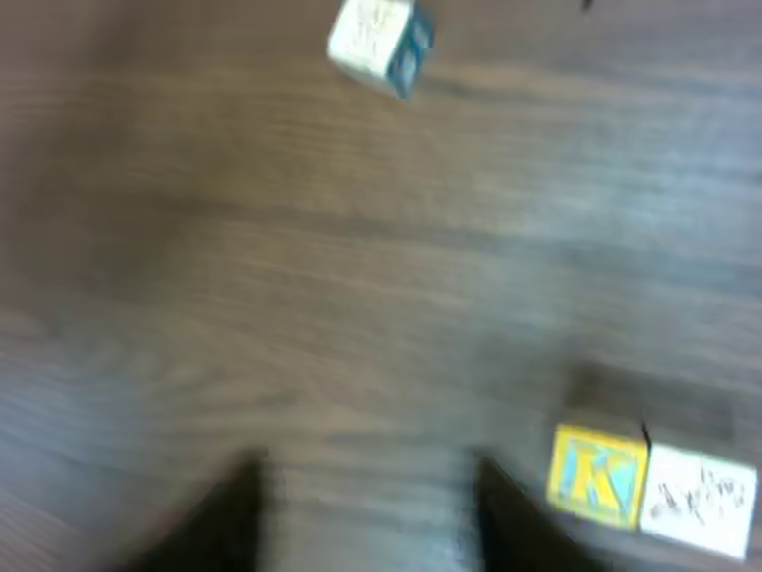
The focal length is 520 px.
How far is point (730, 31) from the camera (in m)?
0.189
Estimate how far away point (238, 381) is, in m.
0.275
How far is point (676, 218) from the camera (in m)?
0.196
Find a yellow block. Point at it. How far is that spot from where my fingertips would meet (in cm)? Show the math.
Where the fingertips would meet: pixel (365, 472), depth ≈ 9.5 cm
Yellow block: pixel (599, 460), depth ≈ 17.9 cm
Ahead = object depth − fingertip depth = 17.9 − 9.5 = 8.4 cm
Right of the fingertips ≈ 8.1 cm
Down from the fingertips ≈ 2.7 cm
Distance = √(ahead² + right² + down²) = √(8.4² + 8.1² + 2.7²) = 12.0 cm
